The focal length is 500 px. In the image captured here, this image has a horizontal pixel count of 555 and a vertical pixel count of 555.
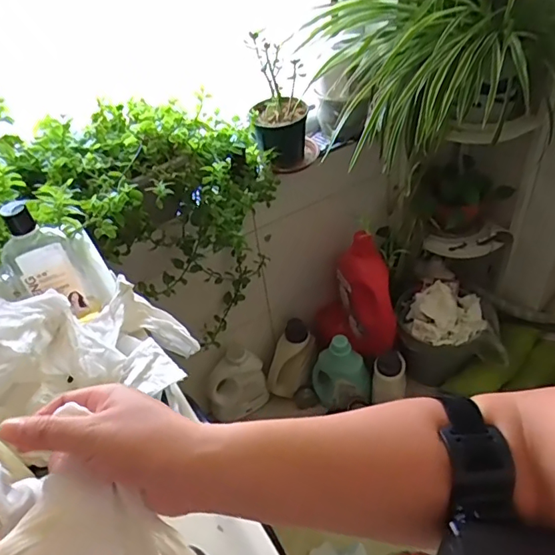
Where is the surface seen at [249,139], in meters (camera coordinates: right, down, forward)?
(-0.066, -0.323, 1.173)

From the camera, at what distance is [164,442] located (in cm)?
27.8

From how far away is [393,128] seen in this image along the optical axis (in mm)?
1137

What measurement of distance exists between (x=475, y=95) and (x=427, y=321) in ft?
2.175

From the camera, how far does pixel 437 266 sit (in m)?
1.705

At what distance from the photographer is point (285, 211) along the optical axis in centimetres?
132.6

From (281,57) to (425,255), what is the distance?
2.695ft

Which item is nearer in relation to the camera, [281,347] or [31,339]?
[31,339]

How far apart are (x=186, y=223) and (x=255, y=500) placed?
0.895 meters

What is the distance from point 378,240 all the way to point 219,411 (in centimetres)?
76.4

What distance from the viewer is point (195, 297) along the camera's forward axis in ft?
4.346

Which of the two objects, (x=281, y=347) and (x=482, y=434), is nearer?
(x=482, y=434)

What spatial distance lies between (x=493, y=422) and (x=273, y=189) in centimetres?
96.6

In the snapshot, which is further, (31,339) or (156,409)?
(31,339)

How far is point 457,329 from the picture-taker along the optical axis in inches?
58.59

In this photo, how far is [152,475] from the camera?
0.279 meters

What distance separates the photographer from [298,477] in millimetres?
285

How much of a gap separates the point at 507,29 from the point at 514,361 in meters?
1.107

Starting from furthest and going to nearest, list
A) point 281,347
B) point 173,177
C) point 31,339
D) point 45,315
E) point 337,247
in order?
1. point 281,347
2. point 337,247
3. point 173,177
4. point 45,315
5. point 31,339

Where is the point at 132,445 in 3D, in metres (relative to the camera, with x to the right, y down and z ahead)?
(-0.080, 0.093, 0.276)

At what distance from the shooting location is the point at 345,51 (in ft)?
3.854

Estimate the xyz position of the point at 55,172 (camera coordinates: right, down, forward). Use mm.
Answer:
(-388, -184, 876)

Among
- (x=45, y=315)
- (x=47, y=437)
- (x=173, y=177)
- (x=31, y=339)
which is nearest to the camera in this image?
(x=47, y=437)
